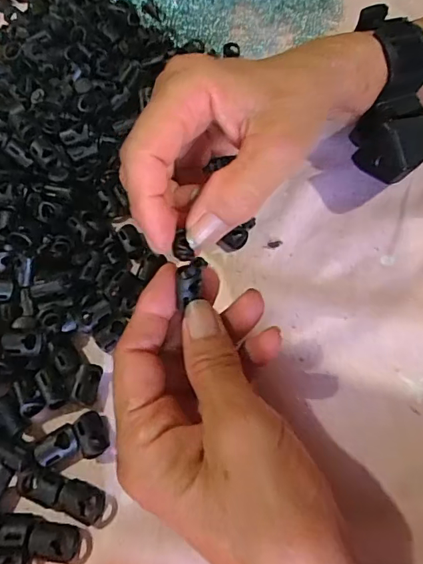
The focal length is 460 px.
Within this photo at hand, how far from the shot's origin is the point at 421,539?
226 millimetres

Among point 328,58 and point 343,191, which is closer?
point 328,58

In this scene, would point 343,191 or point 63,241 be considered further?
point 343,191

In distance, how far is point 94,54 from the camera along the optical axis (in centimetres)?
30.0

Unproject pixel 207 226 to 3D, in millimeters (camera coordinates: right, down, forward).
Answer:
(-2, -26, 204)

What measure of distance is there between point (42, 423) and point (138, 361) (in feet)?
0.26

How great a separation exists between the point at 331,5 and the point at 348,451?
1.123ft

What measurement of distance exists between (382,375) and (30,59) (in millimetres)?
301

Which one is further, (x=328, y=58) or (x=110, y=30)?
(x=110, y=30)

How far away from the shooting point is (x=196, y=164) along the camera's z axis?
0.839 feet

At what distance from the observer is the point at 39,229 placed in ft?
0.89

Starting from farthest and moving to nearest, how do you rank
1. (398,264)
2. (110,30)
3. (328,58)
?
(110,30) → (398,264) → (328,58)

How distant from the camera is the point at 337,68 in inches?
8.96

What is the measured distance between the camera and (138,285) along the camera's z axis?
0.894ft

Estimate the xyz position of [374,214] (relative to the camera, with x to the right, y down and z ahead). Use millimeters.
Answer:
(105, -46, 296)

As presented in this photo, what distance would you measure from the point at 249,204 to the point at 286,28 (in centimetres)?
24.4

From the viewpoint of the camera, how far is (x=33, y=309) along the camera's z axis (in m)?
0.26

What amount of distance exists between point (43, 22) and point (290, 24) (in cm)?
19.7

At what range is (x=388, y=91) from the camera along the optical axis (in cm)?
26.0

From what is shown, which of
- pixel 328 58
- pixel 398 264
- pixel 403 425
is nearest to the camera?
pixel 328 58

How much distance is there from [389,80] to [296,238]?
106 millimetres

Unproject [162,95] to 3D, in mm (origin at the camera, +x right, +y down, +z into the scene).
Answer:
(-21, -82, 192)

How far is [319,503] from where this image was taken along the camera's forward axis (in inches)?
6.84
